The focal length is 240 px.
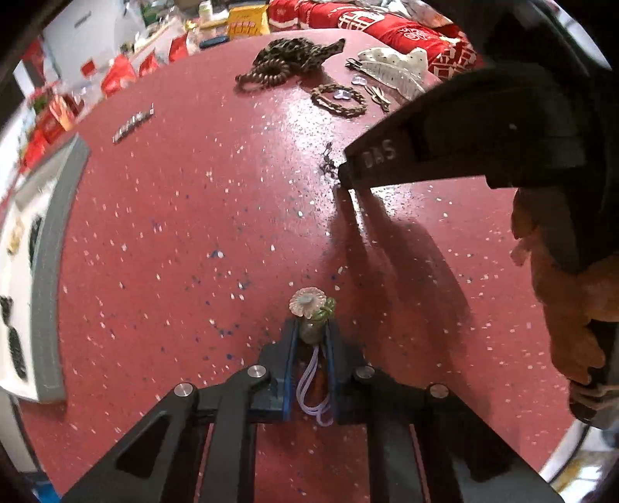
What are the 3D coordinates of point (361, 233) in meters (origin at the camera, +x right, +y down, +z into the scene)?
(0.032, -0.020, 0.151)

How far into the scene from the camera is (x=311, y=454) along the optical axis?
0.105 meters

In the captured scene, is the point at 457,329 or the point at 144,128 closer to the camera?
the point at 457,329

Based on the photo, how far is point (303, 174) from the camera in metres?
0.165

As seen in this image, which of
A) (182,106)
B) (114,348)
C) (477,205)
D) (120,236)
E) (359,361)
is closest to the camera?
(359,361)

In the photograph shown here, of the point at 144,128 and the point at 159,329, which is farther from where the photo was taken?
the point at 144,128

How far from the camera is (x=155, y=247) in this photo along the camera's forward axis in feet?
0.462

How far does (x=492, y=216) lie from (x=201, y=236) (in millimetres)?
237

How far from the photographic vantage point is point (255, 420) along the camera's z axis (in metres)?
0.060

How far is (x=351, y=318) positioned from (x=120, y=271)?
166 mm

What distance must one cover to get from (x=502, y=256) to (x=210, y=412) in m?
0.220

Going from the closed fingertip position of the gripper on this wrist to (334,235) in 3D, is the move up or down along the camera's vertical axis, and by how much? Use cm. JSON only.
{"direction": "up", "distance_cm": 5.3}

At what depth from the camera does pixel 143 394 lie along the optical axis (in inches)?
4.26

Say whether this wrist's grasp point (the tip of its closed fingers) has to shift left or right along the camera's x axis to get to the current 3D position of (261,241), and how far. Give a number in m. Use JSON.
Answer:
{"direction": "left", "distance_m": 0.031}

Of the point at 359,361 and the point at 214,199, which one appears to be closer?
the point at 359,361

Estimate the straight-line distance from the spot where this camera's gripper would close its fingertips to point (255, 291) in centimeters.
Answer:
3.8

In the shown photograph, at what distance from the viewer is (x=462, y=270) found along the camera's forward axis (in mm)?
147

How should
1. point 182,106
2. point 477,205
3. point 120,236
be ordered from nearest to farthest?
point 120,236 < point 477,205 < point 182,106

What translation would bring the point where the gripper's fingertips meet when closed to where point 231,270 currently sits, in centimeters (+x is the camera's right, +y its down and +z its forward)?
(-4.8, -3.1, 0.8)

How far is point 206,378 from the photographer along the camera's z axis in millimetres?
117

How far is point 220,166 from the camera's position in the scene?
16.5cm

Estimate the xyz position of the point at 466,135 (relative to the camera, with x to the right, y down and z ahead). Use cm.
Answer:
(2.7, -2.3, 3.1)

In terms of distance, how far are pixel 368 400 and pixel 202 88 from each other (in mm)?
335

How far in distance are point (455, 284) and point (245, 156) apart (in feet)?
0.601

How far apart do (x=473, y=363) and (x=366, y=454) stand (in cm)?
9.3

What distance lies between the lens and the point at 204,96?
0.665ft

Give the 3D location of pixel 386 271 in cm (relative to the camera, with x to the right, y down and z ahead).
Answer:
(4.6, 0.4, 14.4)
